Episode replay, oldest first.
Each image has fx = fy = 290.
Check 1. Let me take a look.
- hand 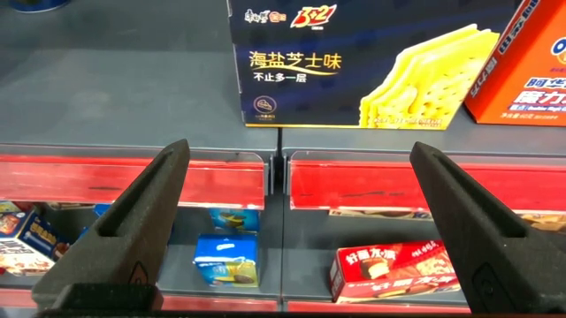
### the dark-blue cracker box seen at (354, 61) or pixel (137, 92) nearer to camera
the dark-blue cracker box seen at (354, 61)

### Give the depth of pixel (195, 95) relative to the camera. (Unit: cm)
25.3 cm

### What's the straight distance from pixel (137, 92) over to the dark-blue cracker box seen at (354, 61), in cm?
19.0 cm

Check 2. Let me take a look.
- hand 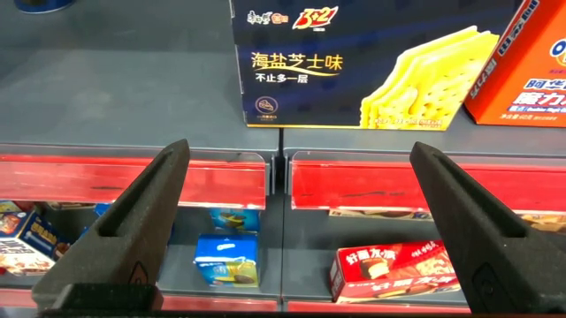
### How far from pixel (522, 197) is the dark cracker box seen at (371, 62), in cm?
15.4 cm

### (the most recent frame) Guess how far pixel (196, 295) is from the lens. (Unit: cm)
51.4 cm

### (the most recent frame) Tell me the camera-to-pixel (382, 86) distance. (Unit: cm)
19.6 cm

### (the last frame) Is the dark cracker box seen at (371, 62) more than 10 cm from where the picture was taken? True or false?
true

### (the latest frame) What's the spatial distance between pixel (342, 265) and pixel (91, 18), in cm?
47.3 cm

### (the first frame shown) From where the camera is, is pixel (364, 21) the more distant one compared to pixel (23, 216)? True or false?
false

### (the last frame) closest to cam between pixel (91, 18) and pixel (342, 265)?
pixel (91, 18)

